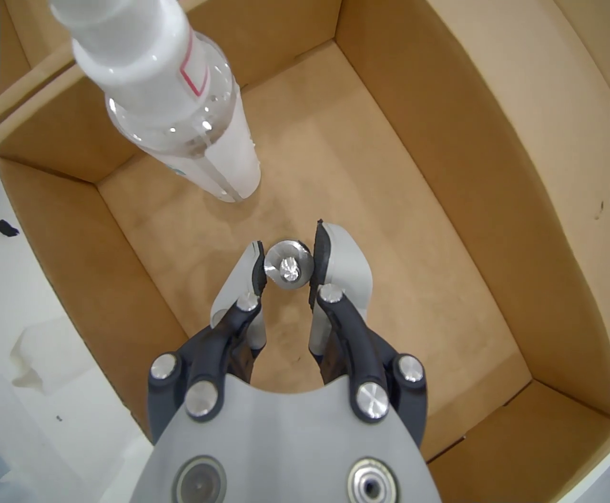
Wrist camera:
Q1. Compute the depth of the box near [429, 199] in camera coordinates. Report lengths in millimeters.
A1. About 162 mm from the camera.

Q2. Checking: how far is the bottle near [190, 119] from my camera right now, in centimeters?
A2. Around 6.4 cm.

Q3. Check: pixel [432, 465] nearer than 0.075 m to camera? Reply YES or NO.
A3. NO

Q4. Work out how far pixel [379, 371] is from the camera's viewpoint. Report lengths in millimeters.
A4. Estimated at 63 mm.

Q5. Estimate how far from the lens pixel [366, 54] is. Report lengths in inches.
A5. Approximately 5.6 in.

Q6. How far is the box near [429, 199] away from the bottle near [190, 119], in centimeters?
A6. About 16.0 cm, straight-line.

